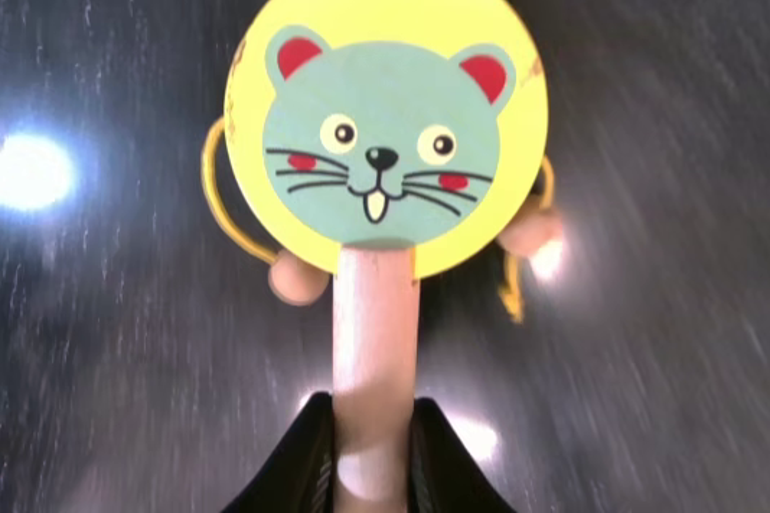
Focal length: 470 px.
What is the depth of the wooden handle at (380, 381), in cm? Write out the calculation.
True size ≈ 1.4 cm
Edge pixels: (333, 381), (414, 381)
Apparent size = 414 − 333 = 81 px
Distance = focal length × true size / apparent size = 470 × 1.4 / 81 = 8.1 cm
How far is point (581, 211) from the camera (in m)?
0.097
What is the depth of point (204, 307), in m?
0.113
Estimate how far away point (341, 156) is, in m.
0.073
